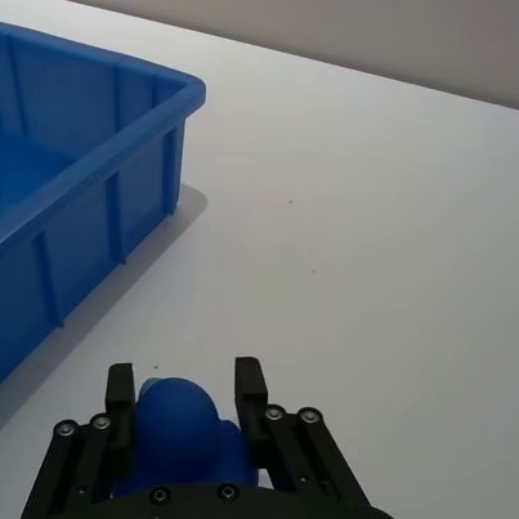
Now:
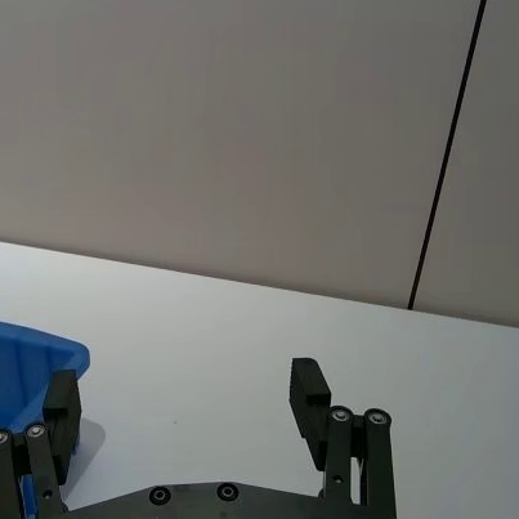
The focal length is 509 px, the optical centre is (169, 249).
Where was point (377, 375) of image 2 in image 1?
out of view
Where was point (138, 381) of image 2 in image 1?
[245, 156]
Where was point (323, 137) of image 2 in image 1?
out of view
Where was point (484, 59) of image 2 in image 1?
out of view
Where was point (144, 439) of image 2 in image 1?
[250, 212]
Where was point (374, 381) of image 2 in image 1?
out of view
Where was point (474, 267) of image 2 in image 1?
out of view
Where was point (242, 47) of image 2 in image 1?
out of view
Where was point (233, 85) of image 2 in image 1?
out of view
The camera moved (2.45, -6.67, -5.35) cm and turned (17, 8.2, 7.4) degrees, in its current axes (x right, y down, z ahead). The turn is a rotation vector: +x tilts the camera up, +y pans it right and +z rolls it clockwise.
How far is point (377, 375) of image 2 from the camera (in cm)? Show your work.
Same point in image 1: out of view, so can't triangulate
Estimated depth ≈ 41.1 cm
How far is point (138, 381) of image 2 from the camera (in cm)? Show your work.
Same point in image 1: (245, 156)
Lens distortion: small
Without the rotation = (245, 156) rotated by (-17, -8.2, -7.4) degrees = (168, 304)
Disparity in y = 304 − 381 = -77 px
Pixels from centre = 304 − 249 = 55 px
Depth = (focal length × move down − pixels from centre × move ahead) ÷ disparity = (509 × (-6.67) − 55 × (-5.35)) ÷ (-77) = (-3395.03 − (-294.25)) ÷ (-77) = -3100.78 ÷ (-77) = 40.3 cm
